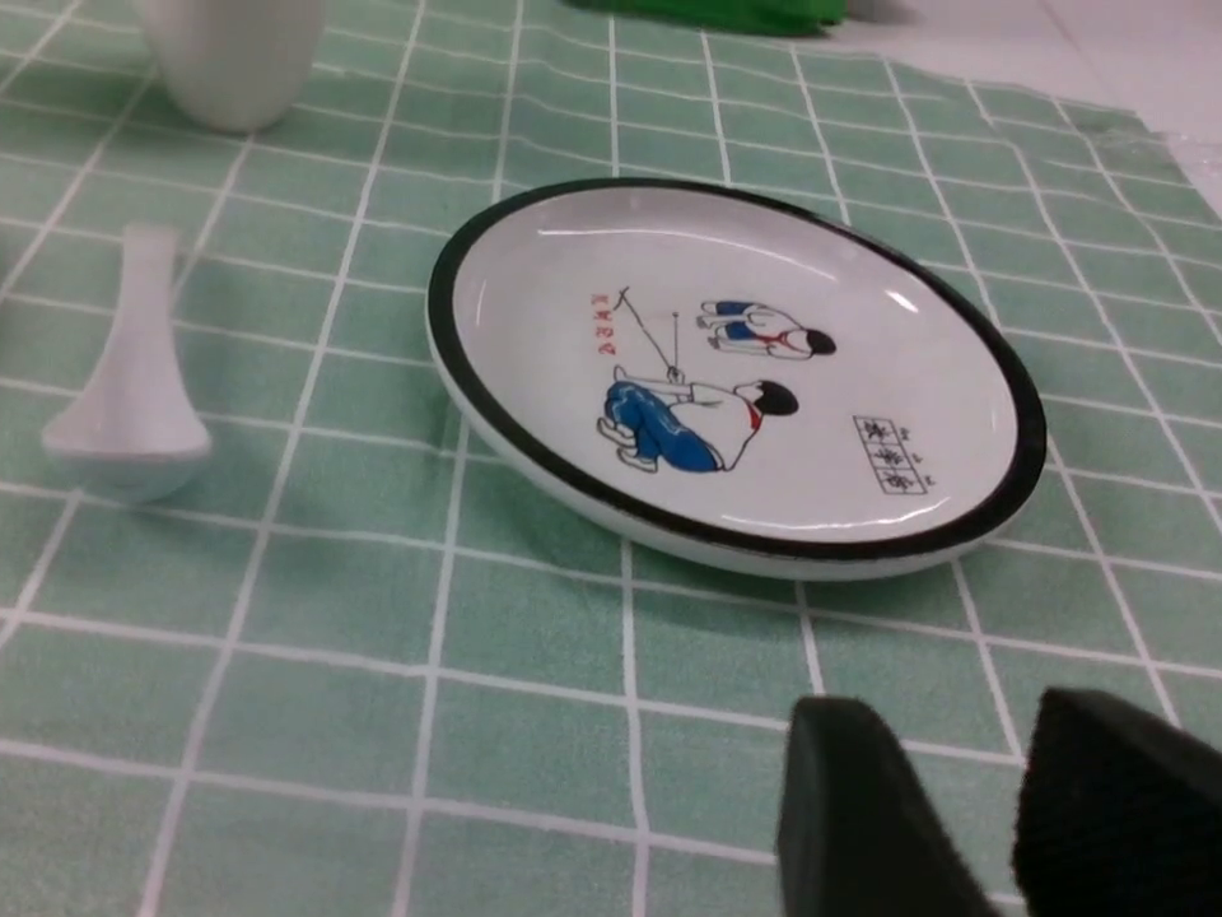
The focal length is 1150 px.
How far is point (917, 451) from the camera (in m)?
0.354
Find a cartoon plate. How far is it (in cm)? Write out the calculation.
Pixel: (741, 383)
Endpoints: (432, 285), (1039, 477)
Size in the image = √((1039 - 432)² + (477 - 285)²) = 637 px
Actual size ≈ 18.6 cm
Depth = focal length × actual size / size in the image = 1150 × 18.6 / 637 = 33.6 cm
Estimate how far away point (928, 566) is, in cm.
30.3
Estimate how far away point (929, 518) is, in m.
0.323
